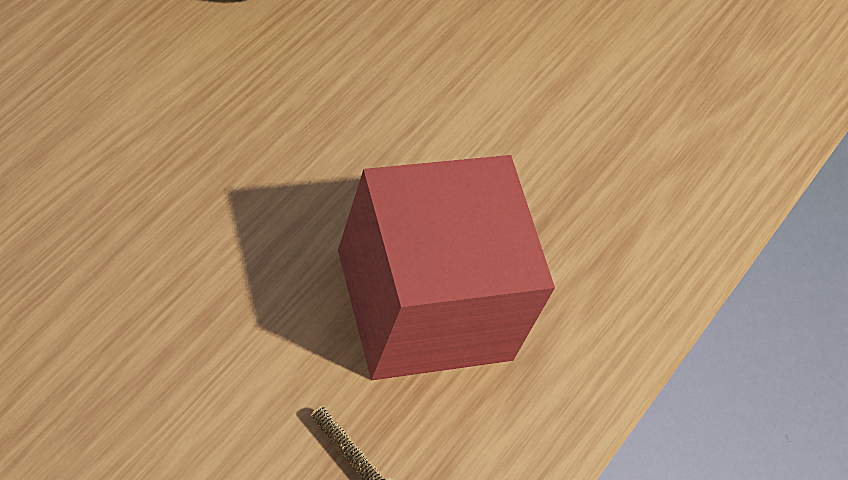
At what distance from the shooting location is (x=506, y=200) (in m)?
0.506

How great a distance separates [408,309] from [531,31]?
18.4 centimetres

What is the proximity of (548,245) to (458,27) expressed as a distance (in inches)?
4.15

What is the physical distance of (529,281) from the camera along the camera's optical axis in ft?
1.609

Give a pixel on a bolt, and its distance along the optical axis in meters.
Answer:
[345,445], 0.497 meters

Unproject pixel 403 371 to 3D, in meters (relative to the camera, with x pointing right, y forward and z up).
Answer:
(-0.007, 0.519, -0.045)

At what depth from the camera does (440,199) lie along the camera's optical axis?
50.0 cm

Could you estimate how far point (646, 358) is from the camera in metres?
0.548

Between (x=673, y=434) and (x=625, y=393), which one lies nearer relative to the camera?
(x=625, y=393)

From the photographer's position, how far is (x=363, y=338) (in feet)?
1.715

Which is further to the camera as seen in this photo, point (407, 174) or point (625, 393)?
point (625, 393)

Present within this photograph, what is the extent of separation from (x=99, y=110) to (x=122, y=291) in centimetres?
7.7

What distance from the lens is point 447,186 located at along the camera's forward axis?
1.652ft

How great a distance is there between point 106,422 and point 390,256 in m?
0.108

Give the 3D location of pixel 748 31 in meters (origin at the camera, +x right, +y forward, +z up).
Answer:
(0.139, 0.645, 0.089)

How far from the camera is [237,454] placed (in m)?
0.495

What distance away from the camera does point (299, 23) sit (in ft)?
1.952

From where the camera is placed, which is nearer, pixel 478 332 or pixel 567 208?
pixel 478 332
